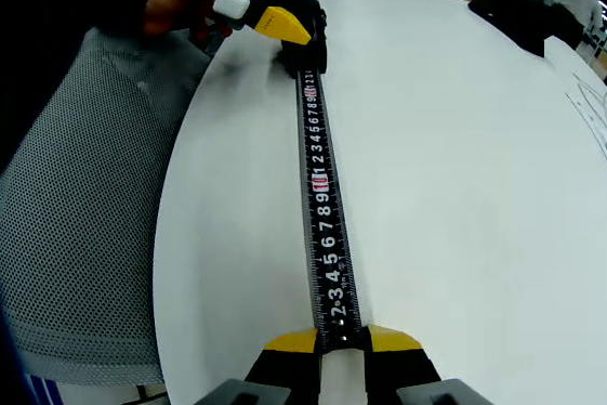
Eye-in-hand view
Guess how far the black tape measure is from the lens. Give it in m. 0.121 meters.
How far should the jaws open to grab the black tape measure, in m? 0.023 meters.
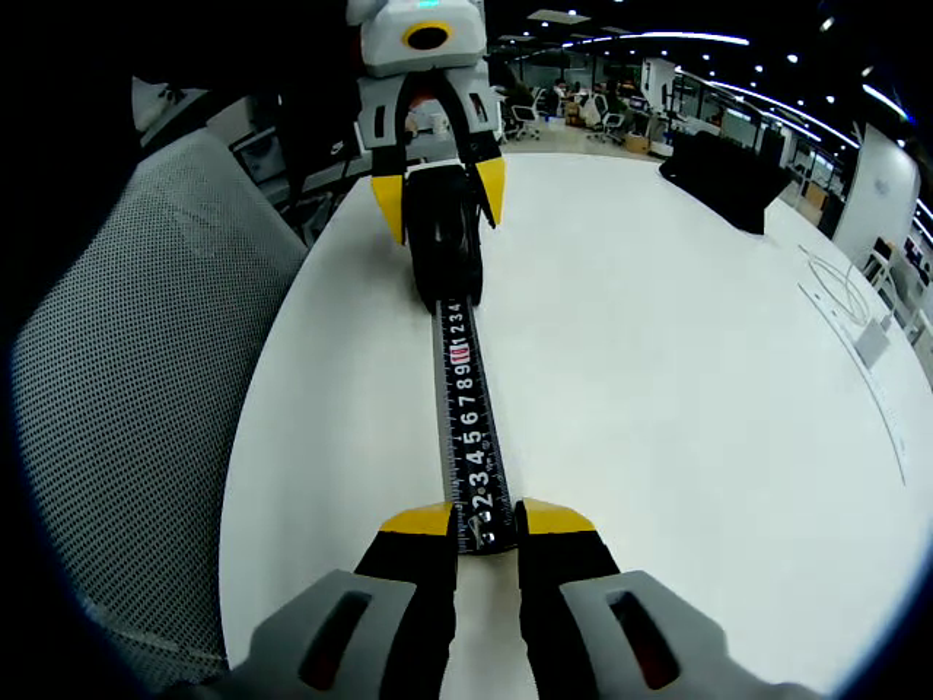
Guess how far the tape measure is from the lens. Give it in m. 0.123 meters.
How far should the jaws open to grab the tape measure, in m? 0.025 meters.
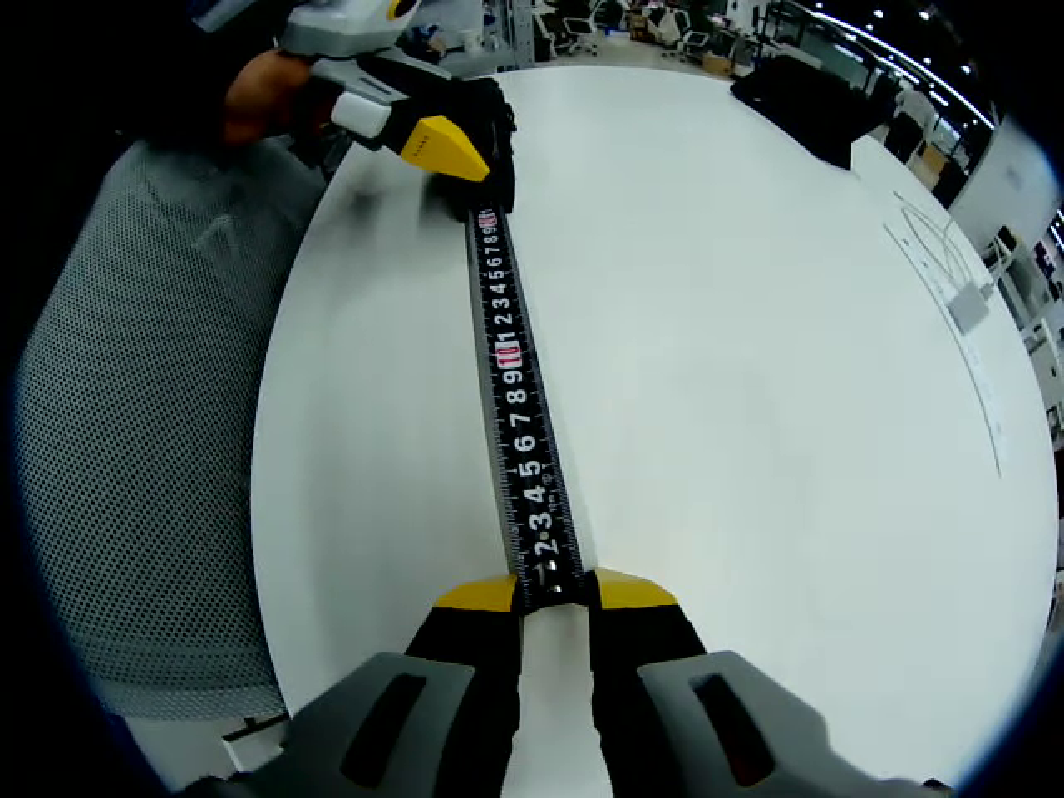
Guess how far the black tape measure is from the lens. Give it in m. 0.128 meters.
